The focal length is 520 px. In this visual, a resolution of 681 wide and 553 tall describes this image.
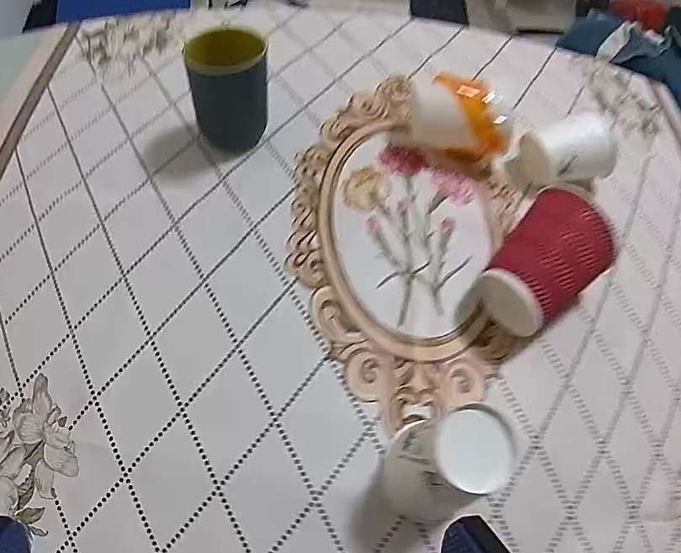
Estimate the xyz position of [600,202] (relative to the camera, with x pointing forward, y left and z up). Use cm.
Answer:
(51.6, -28.9, 9.1)

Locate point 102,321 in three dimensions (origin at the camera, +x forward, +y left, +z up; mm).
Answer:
(383, 190, -32)

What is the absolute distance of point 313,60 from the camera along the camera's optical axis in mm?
572

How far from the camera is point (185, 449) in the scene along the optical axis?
1.118 ft

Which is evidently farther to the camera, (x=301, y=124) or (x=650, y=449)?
(x=301, y=124)

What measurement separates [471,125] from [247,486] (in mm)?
368

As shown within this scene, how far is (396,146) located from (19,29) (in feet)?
3.339

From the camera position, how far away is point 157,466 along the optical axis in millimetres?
332

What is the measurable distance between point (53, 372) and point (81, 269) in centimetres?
9.6

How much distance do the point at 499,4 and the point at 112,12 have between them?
1773 mm

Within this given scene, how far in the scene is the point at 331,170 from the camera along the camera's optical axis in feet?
1.588

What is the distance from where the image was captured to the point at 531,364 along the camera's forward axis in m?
0.409

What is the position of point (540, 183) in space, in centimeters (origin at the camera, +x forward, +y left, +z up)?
(50.0, -20.7, 10.1)

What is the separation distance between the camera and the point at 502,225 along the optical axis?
0.476 m

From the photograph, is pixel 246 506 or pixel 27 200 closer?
pixel 246 506

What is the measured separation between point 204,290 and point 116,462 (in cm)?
15.3

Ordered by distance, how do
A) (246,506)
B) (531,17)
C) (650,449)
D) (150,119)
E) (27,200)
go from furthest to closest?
(531,17), (150,119), (27,200), (650,449), (246,506)

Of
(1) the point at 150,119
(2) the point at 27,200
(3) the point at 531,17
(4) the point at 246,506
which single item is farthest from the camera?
(3) the point at 531,17

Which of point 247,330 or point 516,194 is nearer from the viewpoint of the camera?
point 247,330

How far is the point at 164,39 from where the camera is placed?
0.578m

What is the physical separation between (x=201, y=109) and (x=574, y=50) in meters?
1.603

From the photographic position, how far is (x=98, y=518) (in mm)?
306

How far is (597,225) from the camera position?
0.387 m
